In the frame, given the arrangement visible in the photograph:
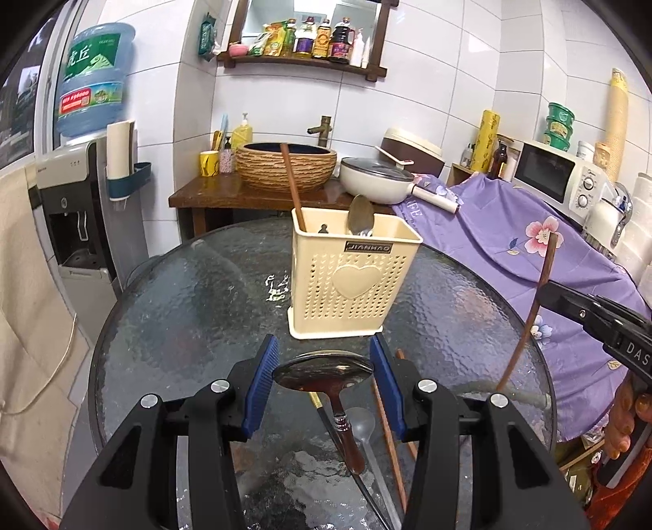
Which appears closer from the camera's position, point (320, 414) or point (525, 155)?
point (320, 414)

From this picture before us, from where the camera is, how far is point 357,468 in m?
0.10

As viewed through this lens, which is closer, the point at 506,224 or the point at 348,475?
the point at 348,475

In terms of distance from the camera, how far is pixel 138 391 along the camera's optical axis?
208mm

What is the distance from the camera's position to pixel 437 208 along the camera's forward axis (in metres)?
0.81

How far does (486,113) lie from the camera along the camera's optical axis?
878 millimetres

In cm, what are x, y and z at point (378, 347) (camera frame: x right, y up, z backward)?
(2.4, -3.3, -10.7)

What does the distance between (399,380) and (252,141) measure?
123.0 centimetres

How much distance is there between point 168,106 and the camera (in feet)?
1.88

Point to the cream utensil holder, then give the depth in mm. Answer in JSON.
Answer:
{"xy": [351, 281], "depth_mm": 282}

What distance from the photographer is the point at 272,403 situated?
0.799ft

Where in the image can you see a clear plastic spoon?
[363,422]

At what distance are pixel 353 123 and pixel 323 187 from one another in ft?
1.40

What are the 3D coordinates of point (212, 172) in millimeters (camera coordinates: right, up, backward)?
(-487, 442, -942)

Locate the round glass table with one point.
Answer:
[183,306]

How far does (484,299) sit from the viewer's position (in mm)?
471

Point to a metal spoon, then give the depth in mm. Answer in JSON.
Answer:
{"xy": [324, 373], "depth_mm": 108}

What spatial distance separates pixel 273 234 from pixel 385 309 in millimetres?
342

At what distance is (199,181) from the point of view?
87.1 cm

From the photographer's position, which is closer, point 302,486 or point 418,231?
point 302,486

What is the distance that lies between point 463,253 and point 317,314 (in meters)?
0.68
